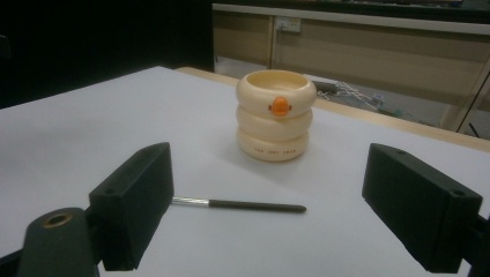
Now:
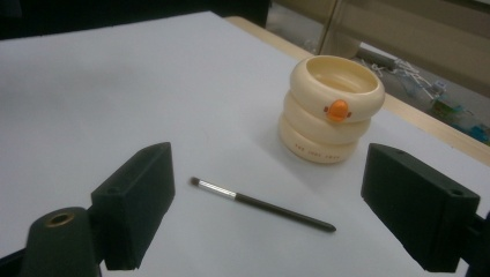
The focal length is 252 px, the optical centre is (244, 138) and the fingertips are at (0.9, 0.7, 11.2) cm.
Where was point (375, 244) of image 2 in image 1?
[344, 213]
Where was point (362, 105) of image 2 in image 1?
[299, 98]
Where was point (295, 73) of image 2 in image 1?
[239, 87]
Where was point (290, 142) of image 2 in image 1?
[250, 148]
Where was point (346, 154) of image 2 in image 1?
[301, 146]
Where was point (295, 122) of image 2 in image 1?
[249, 130]
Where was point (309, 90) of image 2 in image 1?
[253, 97]
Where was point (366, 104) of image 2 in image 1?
[303, 97]
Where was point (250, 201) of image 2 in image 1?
[224, 203]
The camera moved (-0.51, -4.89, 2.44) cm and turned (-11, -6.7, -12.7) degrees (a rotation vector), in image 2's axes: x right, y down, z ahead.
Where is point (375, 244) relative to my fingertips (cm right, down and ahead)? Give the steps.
Same point in image 1: (344, 213)
Lens distortion: small
Corrected for the turn = (344, 213) rotated by (11, 6.7, 12.7) degrees = (360, 188)
Parallax in y = 188 - 244 = -56 px
Pixels from centre = 188 - 138 = 50 px
Depth = (focal length * move down - pixels from centre * move ahead) / parallax = (252 * (-4.89) - 50 * 2.44) / (-56) = (-1232.28 - 122) / (-56) = -1354.28 / (-56) = 24.2 cm
Right of the camera = (x - centre x) * depth / focal length = (375 - 244) * 24.2 / 252 = 12.6 cm
Down from the camera = (y - centre y) * depth / focal length = (244 - 138) * 24.2 / 252 = 10.2 cm
Offset = (right, down, depth) - fingertips = (12.6, 10.2, 24.2) - (0.9, 0.7, 11.2) = (11.7, 9.5, 13.0) cm
If I closed now, would that point be between the fingertips? no
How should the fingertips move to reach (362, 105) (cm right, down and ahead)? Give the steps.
Same point in image 1: (299, 98)
Lens distortion: small
Corrected for the turn = (299, 98) rotated by (11, 6.7, 12.7) degrees = (348, 62)
Parallax in y = 62 - 105 = -43 px
Pixels from centre = 62 - 138 = -76 px
Depth = (focal length * move down - pixels from centre * move ahead) / parallax = (252 * (-4.89) - (-76) * 2.44) / (-43) = (-1232.28 - (-185.44)) / (-43) = -1046.84 / (-43) = 24.3 cm
Right of the camera = (x - centre x) * depth / focal length = (362 - 244) * 24.3 / 252 = 11.4 cm
Down from the camera = (y - centre y) * depth / focal length = (105 - 138) * 24.3 / 252 = -3.2 cm
Offset = (right, down, depth) - fingertips = (11.4, -3.2, 24.3) - (0.9, 0.7, 11.2) = (10.5, -3.9, 13.1) cm
If I closed now, would that point be between the fingertips? no
